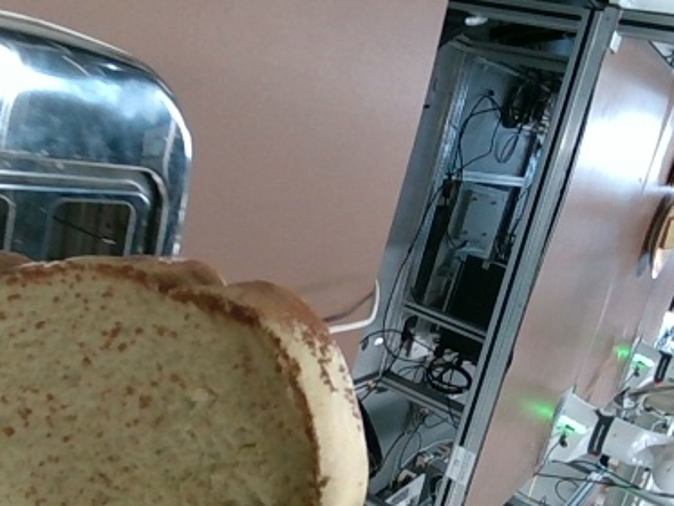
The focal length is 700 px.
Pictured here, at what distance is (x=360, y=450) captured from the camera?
148mm

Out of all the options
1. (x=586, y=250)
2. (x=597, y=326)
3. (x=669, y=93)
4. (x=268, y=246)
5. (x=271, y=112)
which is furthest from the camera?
(x=597, y=326)

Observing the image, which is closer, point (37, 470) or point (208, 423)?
point (208, 423)

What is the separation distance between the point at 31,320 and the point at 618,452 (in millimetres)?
2003

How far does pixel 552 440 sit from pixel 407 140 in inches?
56.95

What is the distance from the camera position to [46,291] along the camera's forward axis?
16.7 centimetres

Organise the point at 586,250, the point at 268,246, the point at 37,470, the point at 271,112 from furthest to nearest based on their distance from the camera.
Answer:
the point at 586,250, the point at 268,246, the point at 271,112, the point at 37,470

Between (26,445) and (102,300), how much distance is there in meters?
0.05

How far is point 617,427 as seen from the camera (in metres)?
1.93

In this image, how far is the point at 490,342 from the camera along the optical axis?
1.41 metres

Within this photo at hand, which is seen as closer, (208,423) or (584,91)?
(208,423)

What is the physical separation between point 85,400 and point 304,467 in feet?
0.19

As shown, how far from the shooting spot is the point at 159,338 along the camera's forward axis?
0.511ft

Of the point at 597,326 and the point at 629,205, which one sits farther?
the point at 597,326

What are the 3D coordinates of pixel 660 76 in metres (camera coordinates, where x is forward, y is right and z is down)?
(1.652, 0.761, -0.413)

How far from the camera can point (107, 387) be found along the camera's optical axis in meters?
0.16

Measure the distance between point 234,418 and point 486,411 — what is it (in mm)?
1341

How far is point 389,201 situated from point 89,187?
22.42 inches

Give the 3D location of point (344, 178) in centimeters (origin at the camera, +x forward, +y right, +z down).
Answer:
(71.6, 0.8, -7.5)

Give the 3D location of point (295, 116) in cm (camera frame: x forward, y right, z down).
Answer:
(62.7, -3.6, -11.9)

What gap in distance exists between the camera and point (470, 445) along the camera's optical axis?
56.48 inches

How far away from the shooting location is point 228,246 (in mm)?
605

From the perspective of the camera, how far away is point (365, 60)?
0.69 m
